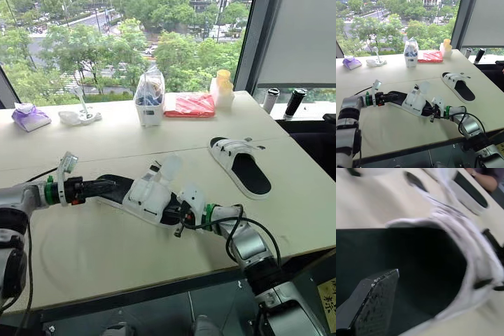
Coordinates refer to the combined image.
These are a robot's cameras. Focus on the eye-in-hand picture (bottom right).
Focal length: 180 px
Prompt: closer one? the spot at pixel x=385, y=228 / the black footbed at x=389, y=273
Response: That would be the black footbed at x=389, y=273.

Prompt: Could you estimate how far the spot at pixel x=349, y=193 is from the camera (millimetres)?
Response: I'd say 204mm.

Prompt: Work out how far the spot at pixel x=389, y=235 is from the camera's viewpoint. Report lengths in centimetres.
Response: The spot at pixel x=389, y=235 sits about 18.0cm away.

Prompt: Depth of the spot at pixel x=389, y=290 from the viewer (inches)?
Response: Roughly 3.6in from the viewpoint.

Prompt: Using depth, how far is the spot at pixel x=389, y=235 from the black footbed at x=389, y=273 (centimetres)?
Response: About 9.3cm, straight-line.

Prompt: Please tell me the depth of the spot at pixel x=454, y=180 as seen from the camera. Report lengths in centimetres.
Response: I'd say 38.2cm.

